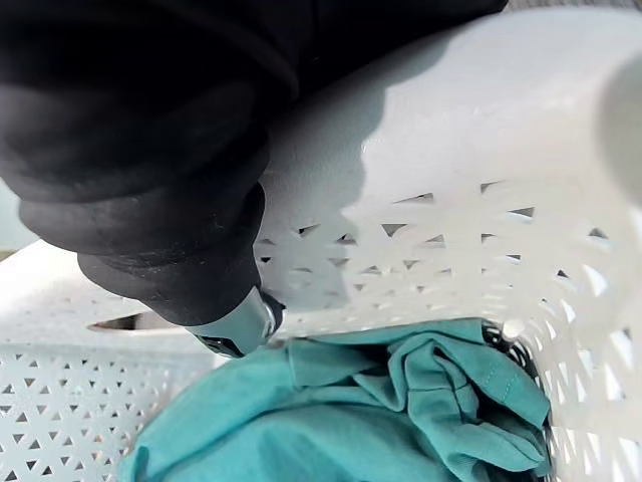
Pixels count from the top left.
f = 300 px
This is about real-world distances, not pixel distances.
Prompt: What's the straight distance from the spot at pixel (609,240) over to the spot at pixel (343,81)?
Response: 3.4 inches or so.

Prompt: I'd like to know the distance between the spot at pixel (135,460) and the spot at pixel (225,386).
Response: Roughly 3.1 inches in a straight line.

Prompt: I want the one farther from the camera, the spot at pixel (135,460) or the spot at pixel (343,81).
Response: I think the spot at pixel (135,460).

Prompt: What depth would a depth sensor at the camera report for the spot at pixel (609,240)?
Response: Depth: 3.3 inches.

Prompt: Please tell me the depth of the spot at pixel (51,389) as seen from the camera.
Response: About 7.9 inches.

